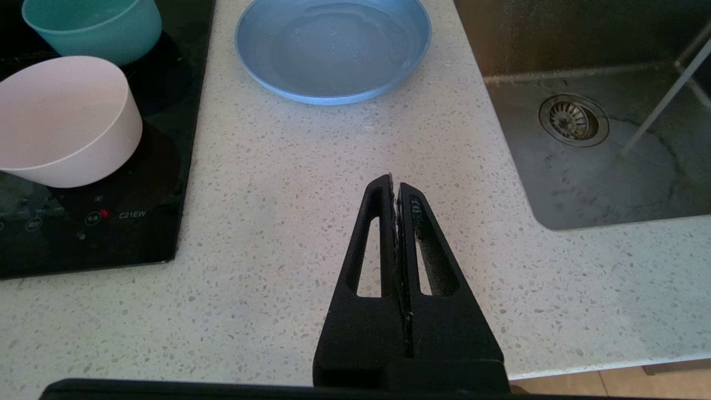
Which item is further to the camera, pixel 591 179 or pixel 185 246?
pixel 591 179

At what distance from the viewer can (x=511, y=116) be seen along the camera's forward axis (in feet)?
2.09

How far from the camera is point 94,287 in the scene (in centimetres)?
27.8

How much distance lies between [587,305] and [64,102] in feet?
1.57

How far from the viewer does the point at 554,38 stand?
2.029ft

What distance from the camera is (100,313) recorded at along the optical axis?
0.27 m

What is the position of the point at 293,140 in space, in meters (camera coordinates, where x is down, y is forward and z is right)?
(-0.061, 0.340, -0.059)

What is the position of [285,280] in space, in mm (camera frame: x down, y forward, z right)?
(57, 278, -55)

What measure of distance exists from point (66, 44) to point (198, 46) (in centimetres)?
11.9

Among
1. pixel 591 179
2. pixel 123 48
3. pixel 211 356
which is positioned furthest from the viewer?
pixel 591 179

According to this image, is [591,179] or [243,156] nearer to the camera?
[243,156]

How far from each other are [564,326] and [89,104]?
1.474 feet

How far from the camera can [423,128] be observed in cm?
34.5

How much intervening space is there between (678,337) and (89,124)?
20.21 inches

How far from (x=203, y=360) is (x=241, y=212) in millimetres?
116

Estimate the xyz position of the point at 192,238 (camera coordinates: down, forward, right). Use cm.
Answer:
(2.7, 29.6, -13.4)

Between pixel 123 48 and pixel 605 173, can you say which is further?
pixel 605 173

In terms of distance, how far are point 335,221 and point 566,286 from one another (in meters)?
0.18

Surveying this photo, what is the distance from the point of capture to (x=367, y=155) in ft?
1.08

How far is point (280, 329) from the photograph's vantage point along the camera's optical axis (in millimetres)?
262

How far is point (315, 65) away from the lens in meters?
0.38

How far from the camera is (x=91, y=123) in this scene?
1.105 feet

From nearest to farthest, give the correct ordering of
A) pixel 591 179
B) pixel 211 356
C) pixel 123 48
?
1. pixel 211 356
2. pixel 123 48
3. pixel 591 179
